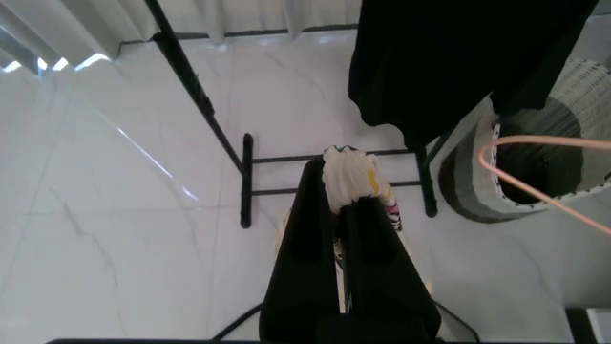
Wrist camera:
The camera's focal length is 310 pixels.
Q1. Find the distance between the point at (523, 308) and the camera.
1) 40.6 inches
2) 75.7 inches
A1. 1)

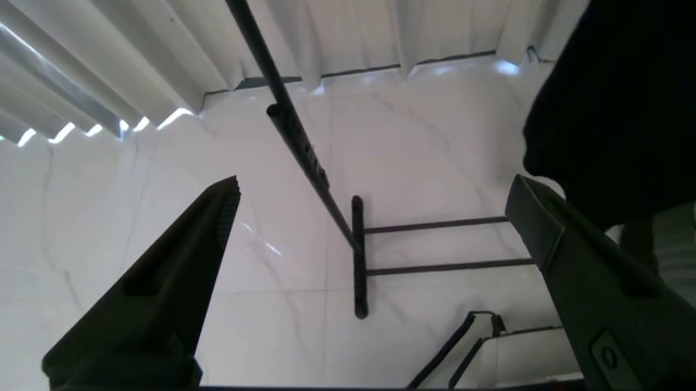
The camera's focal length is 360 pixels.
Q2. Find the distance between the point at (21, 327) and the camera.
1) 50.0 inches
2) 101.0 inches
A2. 1)

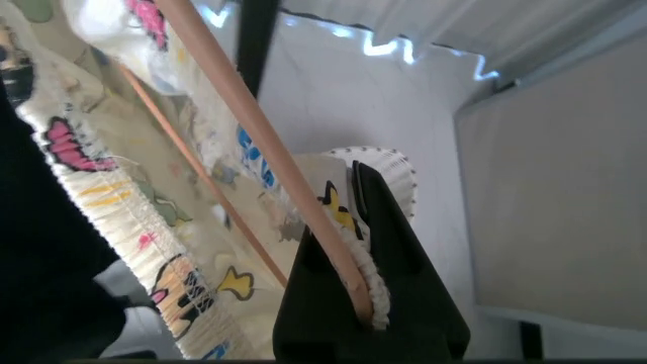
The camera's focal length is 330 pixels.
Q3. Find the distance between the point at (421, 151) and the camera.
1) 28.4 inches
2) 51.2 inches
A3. 2)

